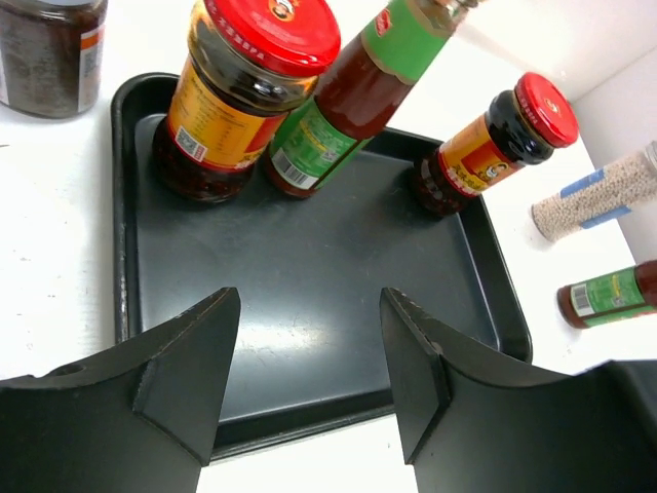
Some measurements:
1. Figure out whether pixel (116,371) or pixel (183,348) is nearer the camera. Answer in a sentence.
Pixel (116,371) is nearer.
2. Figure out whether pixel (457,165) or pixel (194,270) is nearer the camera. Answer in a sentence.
Pixel (194,270) is nearer.
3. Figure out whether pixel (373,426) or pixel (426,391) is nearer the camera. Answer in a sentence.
Pixel (426,391) is nearer.
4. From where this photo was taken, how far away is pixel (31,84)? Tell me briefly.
Estimated at 21.1 centimetres.
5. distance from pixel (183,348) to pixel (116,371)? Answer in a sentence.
They're about 2.1 centimetres apart.
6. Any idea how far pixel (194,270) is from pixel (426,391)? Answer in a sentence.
I get 19.6 centimetres.
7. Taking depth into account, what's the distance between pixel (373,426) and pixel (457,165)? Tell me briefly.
Roughly 22.4 centimetres.
